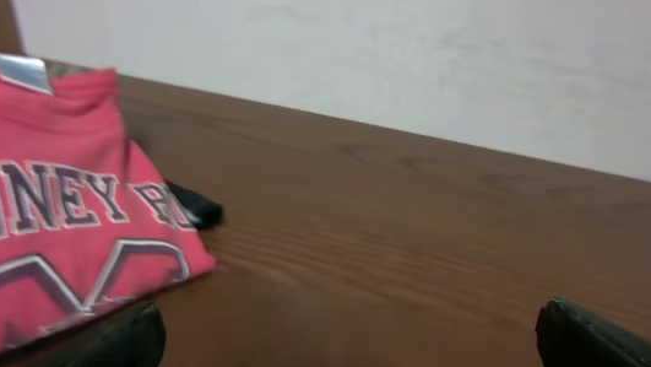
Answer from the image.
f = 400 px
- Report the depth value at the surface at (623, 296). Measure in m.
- approx. 0.360m
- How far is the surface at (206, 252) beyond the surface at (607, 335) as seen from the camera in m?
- approx. 0.245m
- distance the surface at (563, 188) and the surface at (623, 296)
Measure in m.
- approx. 0.196m
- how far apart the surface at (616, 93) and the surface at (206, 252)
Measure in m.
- approx. 0.574m
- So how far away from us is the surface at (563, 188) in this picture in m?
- approx. 0.523m
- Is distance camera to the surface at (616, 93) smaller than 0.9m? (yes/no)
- yes
